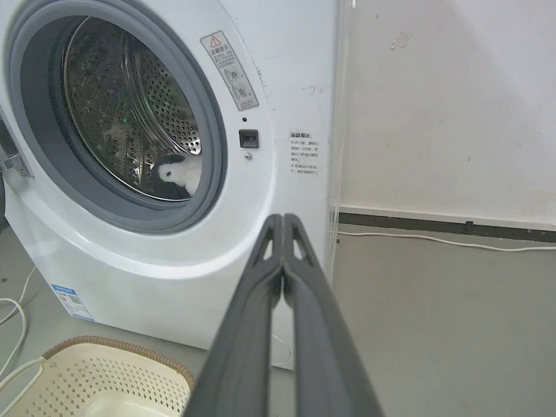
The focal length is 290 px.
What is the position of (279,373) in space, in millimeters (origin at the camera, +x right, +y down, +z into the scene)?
(3, 333, 556)

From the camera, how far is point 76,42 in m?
0.412

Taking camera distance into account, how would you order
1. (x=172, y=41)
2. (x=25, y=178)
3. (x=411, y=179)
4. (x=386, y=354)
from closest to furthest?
(x=172, y=41) → (x=25, y=178) → (x=386, y=354) → (x=411, y=179)

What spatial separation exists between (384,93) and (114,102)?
0.595 metres

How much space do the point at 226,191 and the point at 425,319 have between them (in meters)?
0.563

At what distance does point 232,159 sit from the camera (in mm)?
369

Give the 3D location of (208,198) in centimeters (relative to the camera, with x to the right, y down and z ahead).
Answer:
(-9.8, -1.5, 40.5)

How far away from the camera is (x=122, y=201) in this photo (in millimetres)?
523

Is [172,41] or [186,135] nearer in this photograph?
[172,41]

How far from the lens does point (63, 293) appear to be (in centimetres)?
63.2

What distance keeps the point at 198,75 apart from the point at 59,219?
402 mm

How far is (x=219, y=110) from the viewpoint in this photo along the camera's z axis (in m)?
0.348

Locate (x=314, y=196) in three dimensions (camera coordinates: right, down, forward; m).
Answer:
(0.043, -0.015, 0.340)

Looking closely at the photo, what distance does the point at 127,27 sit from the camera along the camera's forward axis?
1.062ft

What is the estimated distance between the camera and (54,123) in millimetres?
472

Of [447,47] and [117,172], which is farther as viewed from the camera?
[447,47]

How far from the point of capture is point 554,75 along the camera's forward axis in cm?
62.3

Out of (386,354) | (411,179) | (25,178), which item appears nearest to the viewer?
(25,178)

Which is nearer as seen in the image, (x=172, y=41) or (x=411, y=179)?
(x=172, y=41)

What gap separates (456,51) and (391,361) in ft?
2.262

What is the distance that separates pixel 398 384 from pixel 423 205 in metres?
0.507

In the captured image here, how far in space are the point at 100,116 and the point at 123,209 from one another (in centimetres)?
16.0

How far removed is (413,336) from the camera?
61.7 centimetres
